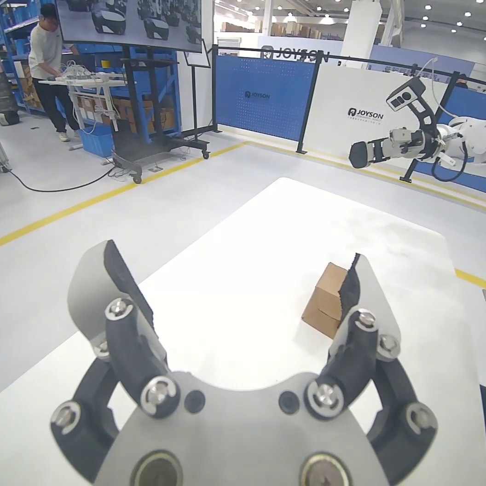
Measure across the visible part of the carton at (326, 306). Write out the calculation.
Real span ≈ 11.3 cm
Opposite edges: (316, 329), (344, 269)
Span in the image = √((344 − 316)² + (329 − 269)²) = 66 px
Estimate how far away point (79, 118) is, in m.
2.459
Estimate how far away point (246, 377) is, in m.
0.305
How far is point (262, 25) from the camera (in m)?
4.048
